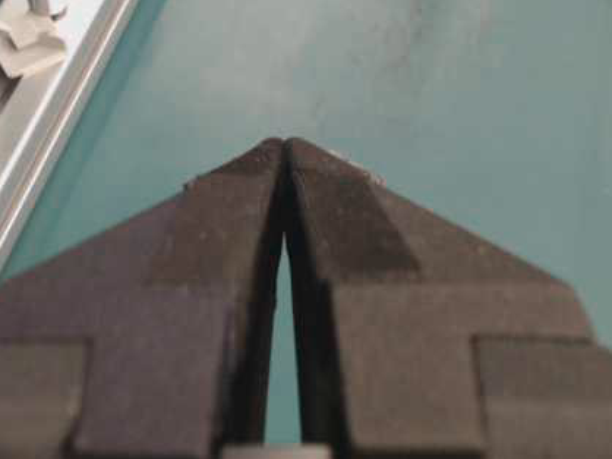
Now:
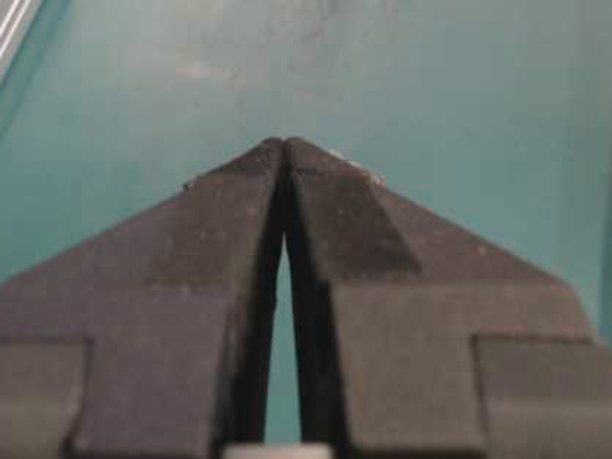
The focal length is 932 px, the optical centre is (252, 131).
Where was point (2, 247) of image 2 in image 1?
hidden
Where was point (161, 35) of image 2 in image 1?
[245, 60]
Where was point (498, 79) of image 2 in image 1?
[581, 117]
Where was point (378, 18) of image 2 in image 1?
[461, 50]
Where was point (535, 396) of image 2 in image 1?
on the gripper
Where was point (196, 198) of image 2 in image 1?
on the gripper
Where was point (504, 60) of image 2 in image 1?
[587, 98]
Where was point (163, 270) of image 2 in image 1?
on the gripper
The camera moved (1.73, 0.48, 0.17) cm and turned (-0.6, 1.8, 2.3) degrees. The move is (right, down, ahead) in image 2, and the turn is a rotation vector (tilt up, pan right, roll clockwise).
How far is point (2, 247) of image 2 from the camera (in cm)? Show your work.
Match in image 1: hidden, so can't triangulate
Depth by eye ≈ 26.8 cm
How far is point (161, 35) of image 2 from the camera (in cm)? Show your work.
Match in image 1: (245, 60)
Lens distortion: small
Corrected for the turn = (245, 60) rotated by (0.6, -1.8, -2.3) degrees = (213, 51)
Disparity in x = 213 - 161 = 52 px
Pixels from centre = 213 - 252 = -39 px
Depth = (focal length · move right - pixels from centre · move ahead) / disparity = (932 · 1.73 - (-39) · 0.17) / 52 = (1612.36 - (-6.63)) / 52 = 1618.99 / 52 = 31.1 cm
